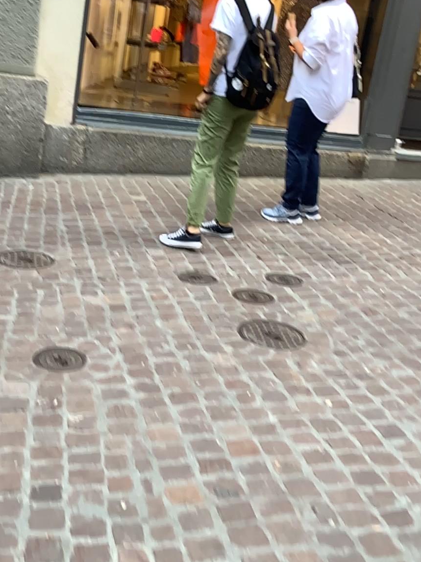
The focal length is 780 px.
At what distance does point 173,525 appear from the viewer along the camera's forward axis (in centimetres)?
211

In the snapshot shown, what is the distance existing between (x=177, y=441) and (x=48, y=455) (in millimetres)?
403

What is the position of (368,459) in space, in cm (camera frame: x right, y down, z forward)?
(49, 55, 253)

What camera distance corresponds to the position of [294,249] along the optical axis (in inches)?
182

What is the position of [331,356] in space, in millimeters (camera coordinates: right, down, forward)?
(492, 303, 3260)

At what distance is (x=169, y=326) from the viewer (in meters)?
3.38

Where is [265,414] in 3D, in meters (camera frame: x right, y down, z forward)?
(0.18, 0.45, 2.73)

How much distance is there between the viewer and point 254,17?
4.06 metres

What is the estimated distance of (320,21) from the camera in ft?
15.3

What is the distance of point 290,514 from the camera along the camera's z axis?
7.29ft

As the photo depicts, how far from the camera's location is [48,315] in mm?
3350

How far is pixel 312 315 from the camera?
12.1 feet

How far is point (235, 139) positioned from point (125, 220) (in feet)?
2.88

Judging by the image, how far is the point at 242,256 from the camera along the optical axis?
439cm
